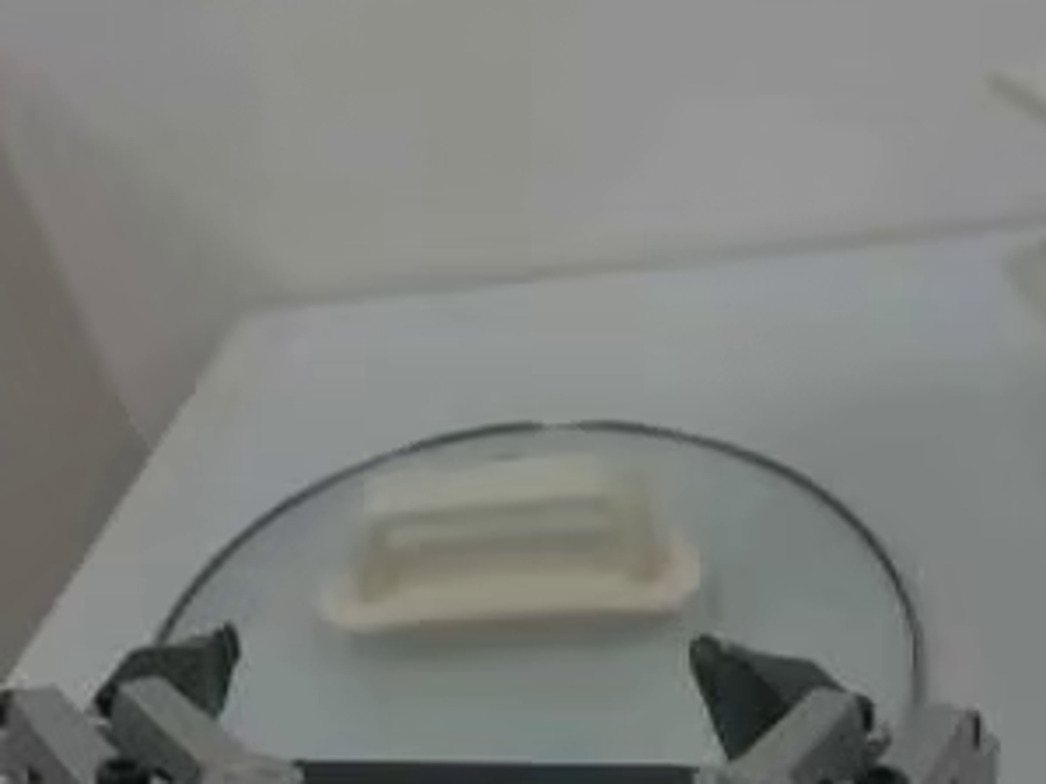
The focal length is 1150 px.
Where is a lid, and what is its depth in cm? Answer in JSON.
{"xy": [526, 547], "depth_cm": 39.3}
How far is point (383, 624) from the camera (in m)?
0.41
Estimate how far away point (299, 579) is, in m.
0.48
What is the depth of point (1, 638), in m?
0.93
